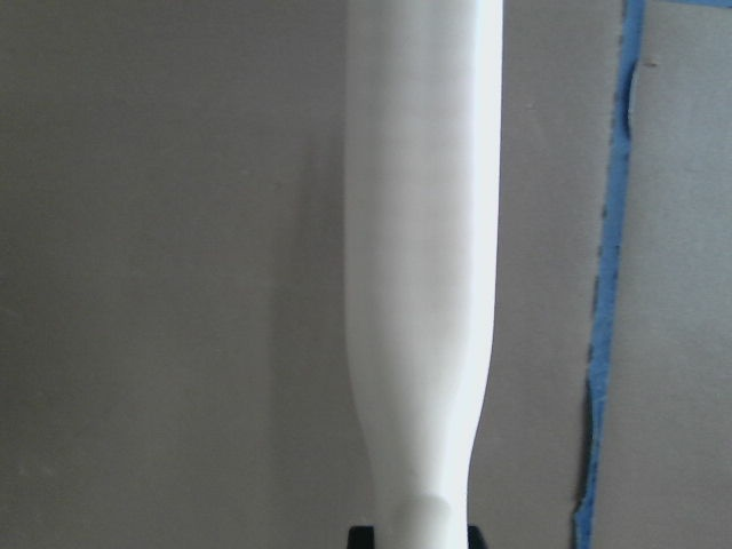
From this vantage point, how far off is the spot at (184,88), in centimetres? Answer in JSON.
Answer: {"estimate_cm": 25.5}
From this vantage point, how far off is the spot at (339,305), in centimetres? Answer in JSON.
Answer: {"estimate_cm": 25.5}
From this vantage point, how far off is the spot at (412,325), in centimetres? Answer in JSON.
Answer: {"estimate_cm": 11.6}
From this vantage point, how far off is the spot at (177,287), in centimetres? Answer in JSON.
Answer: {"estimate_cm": 25.4}
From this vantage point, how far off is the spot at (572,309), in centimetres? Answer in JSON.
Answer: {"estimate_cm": 25.7}
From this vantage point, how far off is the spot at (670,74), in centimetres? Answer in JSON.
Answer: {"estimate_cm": 26.1}
